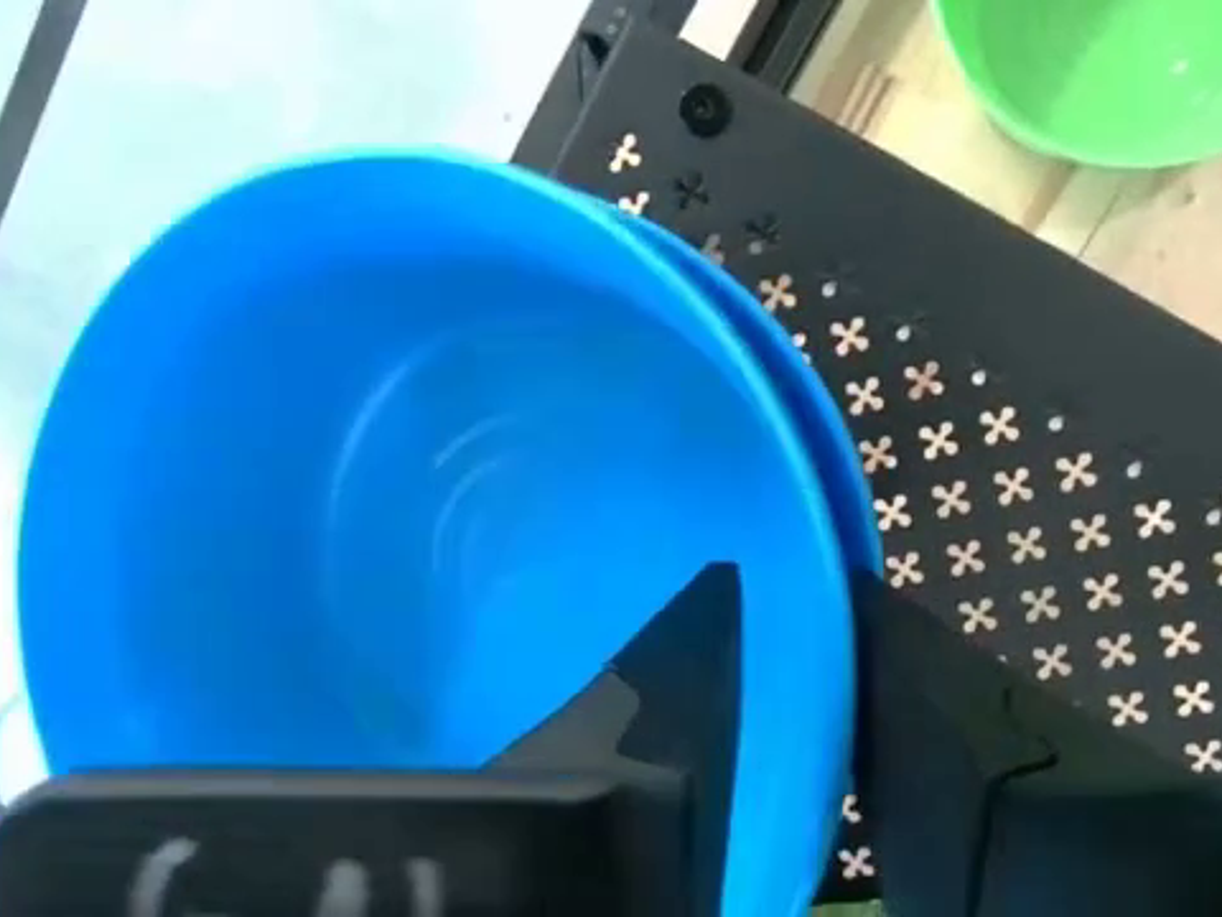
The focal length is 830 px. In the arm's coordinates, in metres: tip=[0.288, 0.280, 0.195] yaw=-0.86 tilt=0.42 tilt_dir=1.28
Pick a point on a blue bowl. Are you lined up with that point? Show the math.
Blue bowl: at (413, 487)
Spot straight below the gripper: (813, 598)
Gap right in the picture ≈ -0.073 m
Gap up in the picture ≈ 0.015 m
Picture right, in the arm's axes = (cos(yaw), sin(yaw)) = (cos(-0.86), sin(-0.86)) = (0.652, -0.758)
Picture up, in the arm's axes = (-sin(yaw), cos(yaw)) = (0.758, 0.652)
Move = gap right × picture right + gap up × picture up = -0.073 × (0.652, -0.758) + 0.015 × (0.758, 0.652) = (-0.036, 0.065) m
Goal = tip + move = (0.288, 0.280) + (-0.036, 0.065) = (0.252, 0.345) m
Distance to move = √((-0.036)² + 0.065²) = 0.074 m
Lined up (within 0.02 m)? 0.074 ≥ 0.02, so no
